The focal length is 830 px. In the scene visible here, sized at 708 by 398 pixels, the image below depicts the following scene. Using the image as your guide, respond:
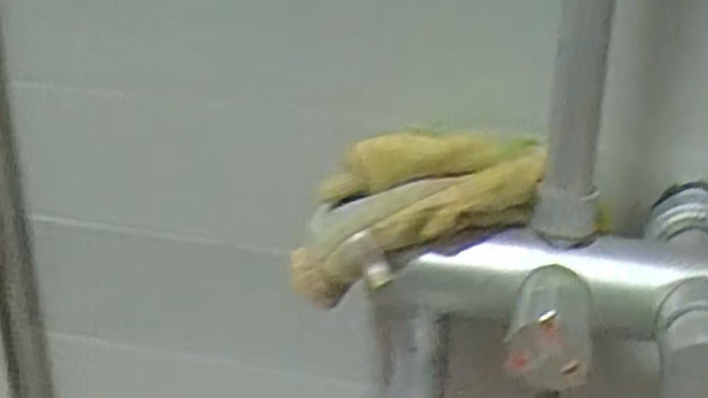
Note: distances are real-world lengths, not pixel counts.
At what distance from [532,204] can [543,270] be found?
3.5 centimetres

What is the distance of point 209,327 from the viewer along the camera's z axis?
64.6cm

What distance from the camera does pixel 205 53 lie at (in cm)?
52.4

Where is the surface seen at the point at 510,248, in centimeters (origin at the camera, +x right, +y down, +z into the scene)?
(8.2, 2.6, 42.9)

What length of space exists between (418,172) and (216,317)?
0.905ft

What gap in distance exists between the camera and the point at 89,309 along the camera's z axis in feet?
2.17

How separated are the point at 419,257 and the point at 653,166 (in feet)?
0.57

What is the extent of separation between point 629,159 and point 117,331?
41.2 cm

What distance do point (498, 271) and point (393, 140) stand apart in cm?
8.8

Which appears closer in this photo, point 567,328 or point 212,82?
point 567,328

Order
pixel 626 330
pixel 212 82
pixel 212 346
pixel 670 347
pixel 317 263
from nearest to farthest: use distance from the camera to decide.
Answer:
1. pixel 670 347
2. pixel 626 330
3. pixel 317 263
4. pixel 212 82
5. pixel 212 346

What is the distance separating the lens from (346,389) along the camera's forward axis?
1.988 ft

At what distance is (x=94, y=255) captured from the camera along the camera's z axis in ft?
2.12

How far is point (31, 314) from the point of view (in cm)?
66.7

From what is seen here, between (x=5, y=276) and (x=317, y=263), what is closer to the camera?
(x=317, y=263)

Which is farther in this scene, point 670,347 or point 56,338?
point 56,338

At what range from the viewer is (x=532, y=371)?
0.38m

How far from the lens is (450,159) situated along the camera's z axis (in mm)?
423

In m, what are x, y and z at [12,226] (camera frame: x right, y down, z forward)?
(-0.261, 0.021, 0.653)

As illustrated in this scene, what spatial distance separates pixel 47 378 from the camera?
68.9 cm

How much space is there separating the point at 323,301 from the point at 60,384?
12.65 inches

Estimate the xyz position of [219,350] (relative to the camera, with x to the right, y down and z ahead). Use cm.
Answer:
(-10.4, 11.8, 64.9)

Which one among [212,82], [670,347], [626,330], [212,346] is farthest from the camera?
[212,346]
